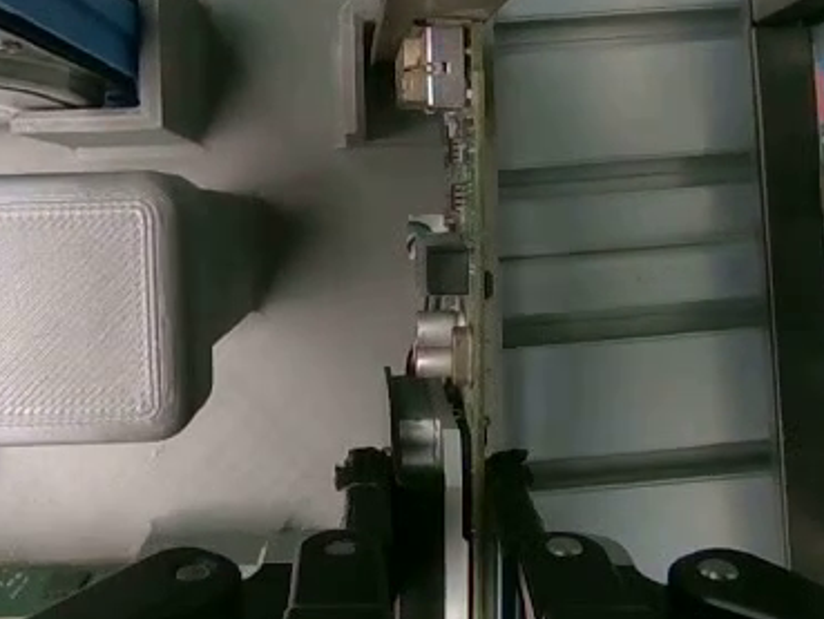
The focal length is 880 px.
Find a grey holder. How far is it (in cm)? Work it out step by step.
Pixel: (81, 296)
Edges: (94, 174), (101, 442)
Span in pixels = √((101 - 94)² + (442 - 174)²) = 268 px
Actual span ≈ 2.8 cm
Distance from the camera = focal length · actual span / span in pixels = 880 · 2.8 / 268 = 9.2 cm
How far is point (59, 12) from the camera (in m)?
0.148
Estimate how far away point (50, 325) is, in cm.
9.1
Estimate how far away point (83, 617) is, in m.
0.090
